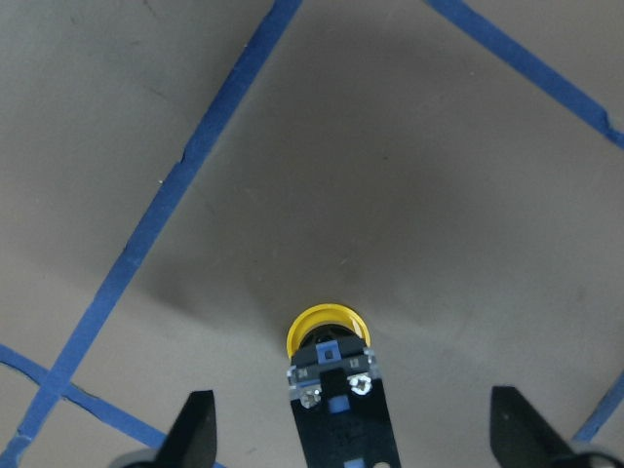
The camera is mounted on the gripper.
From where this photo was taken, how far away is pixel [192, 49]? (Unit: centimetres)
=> About 19.2 cm from the camera.
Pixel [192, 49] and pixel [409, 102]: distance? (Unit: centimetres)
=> Estimated: 9.7 cm.
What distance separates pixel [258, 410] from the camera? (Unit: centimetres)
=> I'd say 21.9 cm.
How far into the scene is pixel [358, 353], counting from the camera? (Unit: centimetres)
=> The camera is 15.9 cm from pixel [358, 353].
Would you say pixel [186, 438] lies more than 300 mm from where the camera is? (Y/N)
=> N
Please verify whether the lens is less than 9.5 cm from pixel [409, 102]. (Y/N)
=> N
